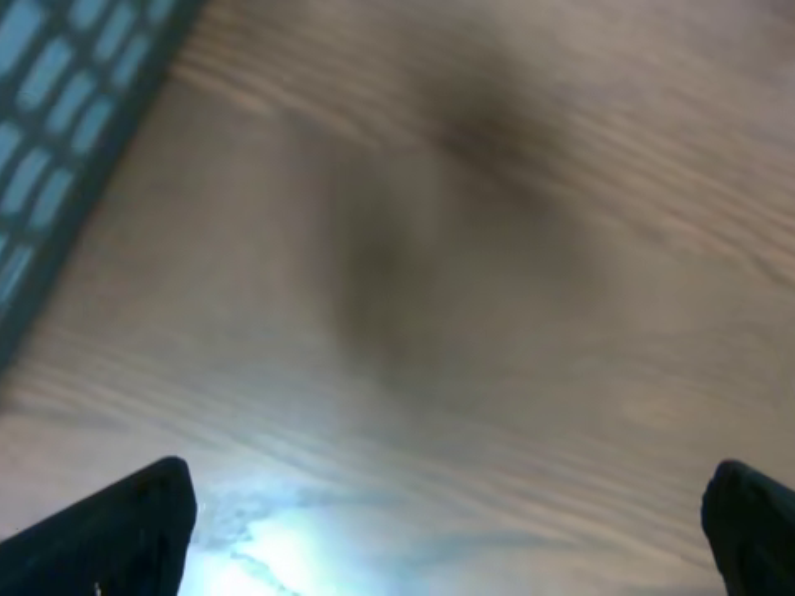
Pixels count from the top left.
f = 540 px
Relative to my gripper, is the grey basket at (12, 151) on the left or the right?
left
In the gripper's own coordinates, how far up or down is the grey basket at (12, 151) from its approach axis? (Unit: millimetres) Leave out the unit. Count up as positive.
35
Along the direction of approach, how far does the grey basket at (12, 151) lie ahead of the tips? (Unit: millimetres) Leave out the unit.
128
